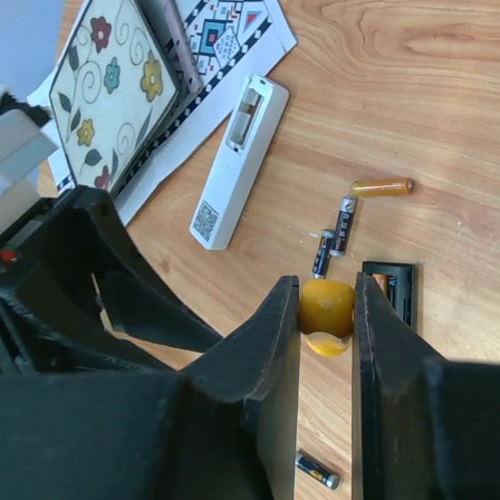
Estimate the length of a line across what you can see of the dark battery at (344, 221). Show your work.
True size ≈ 4.3 cm
Opposite edges: (336, 257), (350, 197)
Apparent size = √((350 − 336)² + (257 − 197)²) = 62 px
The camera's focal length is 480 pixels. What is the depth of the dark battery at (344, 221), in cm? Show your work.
Depth = focal length × true size / apparent size = 480 × 4.3 / 62 = 33.3 cm
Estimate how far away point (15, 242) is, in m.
0.225
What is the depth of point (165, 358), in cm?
47.1
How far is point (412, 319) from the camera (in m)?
0.303
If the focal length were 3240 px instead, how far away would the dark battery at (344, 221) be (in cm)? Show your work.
Depth = focal length × true size / apparent size = 3240 × 4.3 / 62 = 224.7 cm
